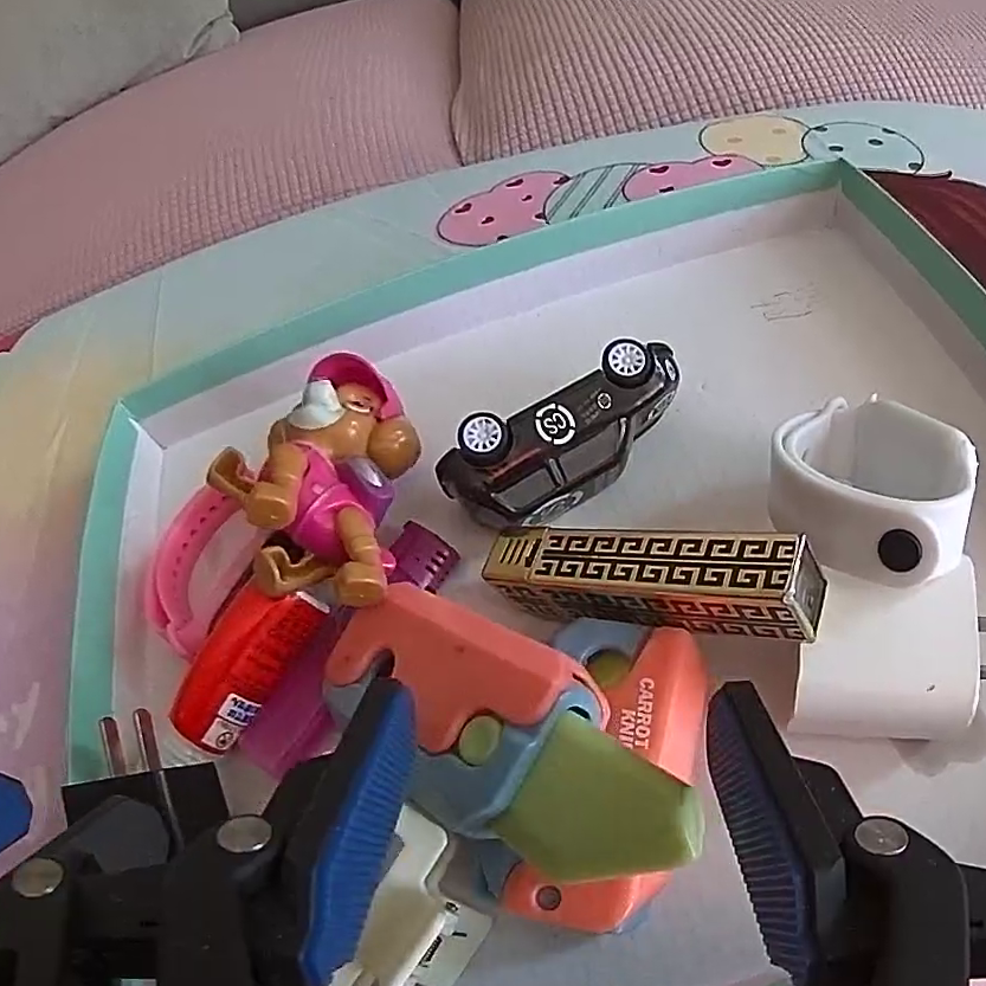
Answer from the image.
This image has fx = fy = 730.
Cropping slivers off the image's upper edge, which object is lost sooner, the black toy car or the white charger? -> the black toy car
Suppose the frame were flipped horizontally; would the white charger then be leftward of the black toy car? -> yes
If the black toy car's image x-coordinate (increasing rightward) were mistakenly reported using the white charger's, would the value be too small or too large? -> too large
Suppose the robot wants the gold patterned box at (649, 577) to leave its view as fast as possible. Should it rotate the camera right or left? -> left
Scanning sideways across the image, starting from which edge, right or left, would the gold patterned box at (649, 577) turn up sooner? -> right
